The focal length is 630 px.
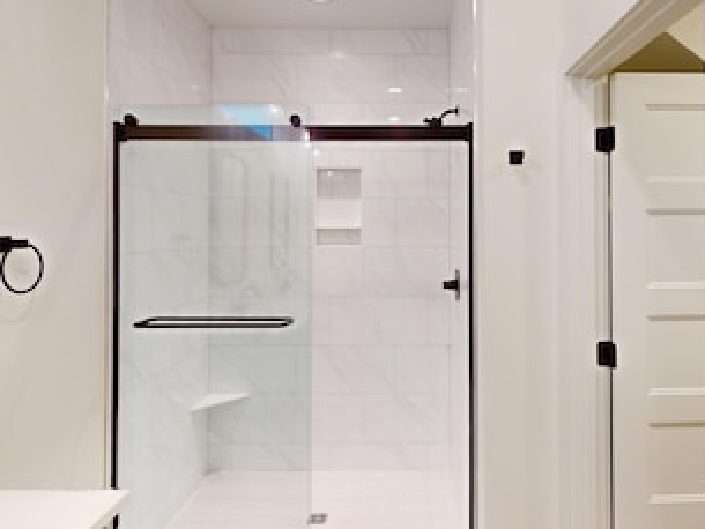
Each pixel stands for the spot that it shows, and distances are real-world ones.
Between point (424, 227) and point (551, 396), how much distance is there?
5.52ft

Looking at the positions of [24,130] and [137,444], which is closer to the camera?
[24,130]

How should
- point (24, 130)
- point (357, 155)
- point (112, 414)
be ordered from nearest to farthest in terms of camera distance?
1. point (24, 130)
2. point (112, 414)
3. point (357, 155)

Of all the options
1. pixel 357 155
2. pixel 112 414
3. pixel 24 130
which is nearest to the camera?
pixel 24 130

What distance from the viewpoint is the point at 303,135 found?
283cm

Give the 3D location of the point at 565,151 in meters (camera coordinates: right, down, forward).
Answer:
(0.73, -0.39, 2.09)

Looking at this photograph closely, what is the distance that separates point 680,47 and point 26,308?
7.69ft

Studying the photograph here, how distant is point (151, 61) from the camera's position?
117 inches

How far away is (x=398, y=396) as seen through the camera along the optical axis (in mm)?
3765

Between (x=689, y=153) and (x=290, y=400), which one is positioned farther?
(x=290, y=400)

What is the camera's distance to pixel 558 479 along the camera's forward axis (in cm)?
219

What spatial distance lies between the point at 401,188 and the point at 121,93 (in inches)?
63.7

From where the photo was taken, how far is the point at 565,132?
2.09 meters

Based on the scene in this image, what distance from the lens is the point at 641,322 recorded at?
6.77ft

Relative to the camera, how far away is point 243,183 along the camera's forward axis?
2929 mm

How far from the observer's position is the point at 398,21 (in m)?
3.58

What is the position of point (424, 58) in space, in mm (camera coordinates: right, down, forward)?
(442, -1253, 3736)

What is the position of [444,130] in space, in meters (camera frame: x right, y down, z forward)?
(0.40, -0.58, 2.66)

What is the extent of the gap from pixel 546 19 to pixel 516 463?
157 cm

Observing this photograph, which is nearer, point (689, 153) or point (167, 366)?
point (689, 153)

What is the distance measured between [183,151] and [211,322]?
779 millimetres

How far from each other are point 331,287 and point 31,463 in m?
1.97

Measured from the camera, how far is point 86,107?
7.82 ft
